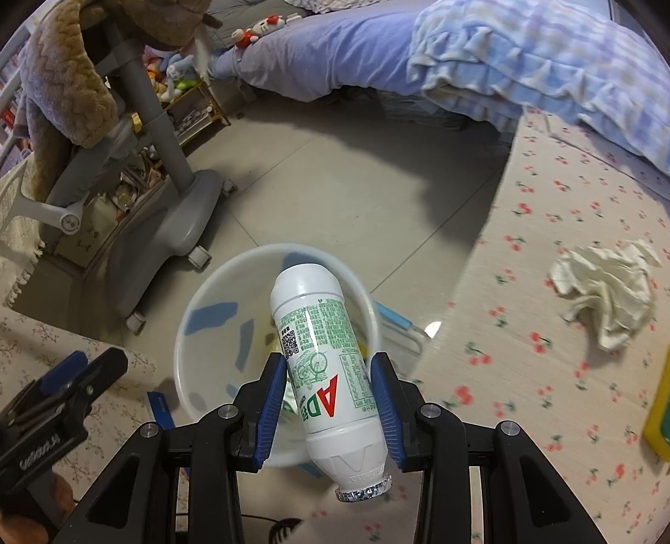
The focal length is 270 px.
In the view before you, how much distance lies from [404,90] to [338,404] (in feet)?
2.054

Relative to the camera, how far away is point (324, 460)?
8.5 centimetres

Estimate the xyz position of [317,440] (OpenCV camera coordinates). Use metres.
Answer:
(-0.007, 0.064, 0.089)

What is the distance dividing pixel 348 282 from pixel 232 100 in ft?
5.531

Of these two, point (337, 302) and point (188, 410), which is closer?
point (337, 302)

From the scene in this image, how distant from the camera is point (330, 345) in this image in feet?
0.350

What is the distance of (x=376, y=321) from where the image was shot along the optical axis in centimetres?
18.8

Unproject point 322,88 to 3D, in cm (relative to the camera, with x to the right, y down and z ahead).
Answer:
(-3.8, -59.8, 74.2)

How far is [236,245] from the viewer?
734 millimetres

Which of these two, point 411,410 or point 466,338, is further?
point 466,338

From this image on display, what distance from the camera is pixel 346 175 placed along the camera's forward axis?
74.2 centimetres

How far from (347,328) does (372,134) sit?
2.793 feet

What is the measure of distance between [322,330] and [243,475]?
1.716 feet

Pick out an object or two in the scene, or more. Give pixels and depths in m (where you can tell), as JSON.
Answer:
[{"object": "cherry-print tablecloth", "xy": [549, 378], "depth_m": 0.122}, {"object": "white plastic drink bottle", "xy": [323, 365], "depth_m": 0.102}, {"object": "white crumpled paper tissue", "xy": [606, 290]}]

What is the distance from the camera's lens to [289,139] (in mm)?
957

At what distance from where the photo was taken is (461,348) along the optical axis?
0.497 feet

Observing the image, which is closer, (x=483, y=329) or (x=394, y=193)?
(x=483, y=329)

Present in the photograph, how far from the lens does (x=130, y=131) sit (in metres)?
0.514
